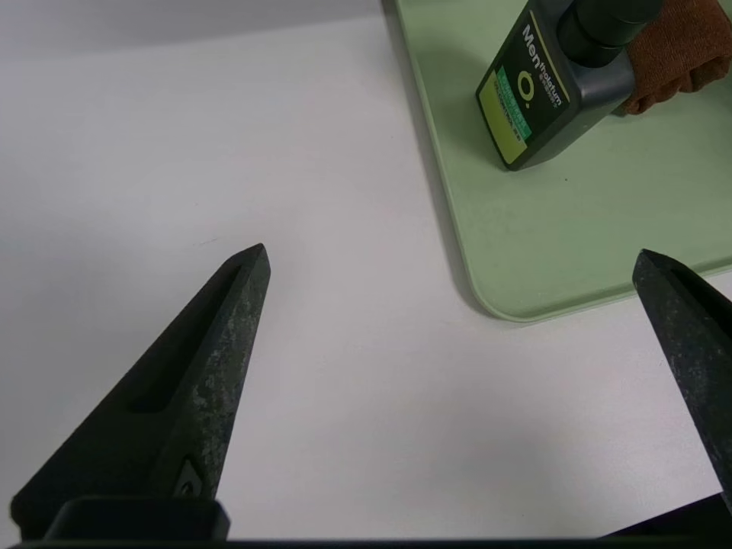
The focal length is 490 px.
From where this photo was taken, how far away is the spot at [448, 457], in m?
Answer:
0.29 m
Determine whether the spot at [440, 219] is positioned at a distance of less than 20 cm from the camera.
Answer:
no
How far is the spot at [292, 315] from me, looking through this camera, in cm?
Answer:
30 cm
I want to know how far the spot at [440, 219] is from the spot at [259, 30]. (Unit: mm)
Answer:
171 mm
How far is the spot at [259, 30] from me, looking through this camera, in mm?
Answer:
328 mm
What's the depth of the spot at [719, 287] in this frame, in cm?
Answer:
32 cm
